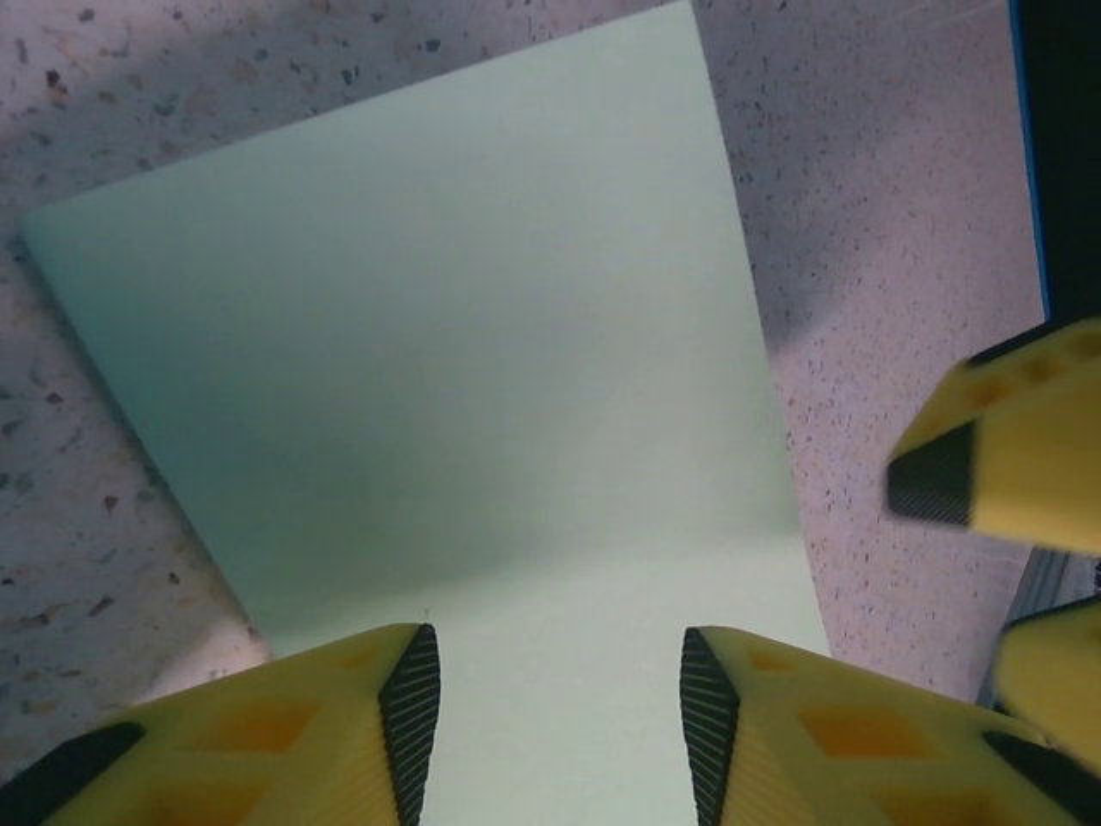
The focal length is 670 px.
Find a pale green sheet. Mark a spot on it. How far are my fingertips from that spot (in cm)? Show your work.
Where the fingertips would meet: pixel (559, 658), depth: about 9.3 cm
Pale green sheet: pixel (430, 327), depth: about 10.1 cm
Ahead = object depth - fingertip depth = 10.1 - 9.3 = 0.8 cm
Right of the fingertips: about -1.9 cm
Down from the fingertips: about -4.7 cm
Straight-line distance = sqrt(ahead^2 + right^2 + down^2) = sqrt(0.8^2 + (-1.9)^2 + (-4.7)^2) = 5.1 cm
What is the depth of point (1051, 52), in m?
0.47
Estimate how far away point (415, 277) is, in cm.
9.9
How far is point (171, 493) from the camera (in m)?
0.10
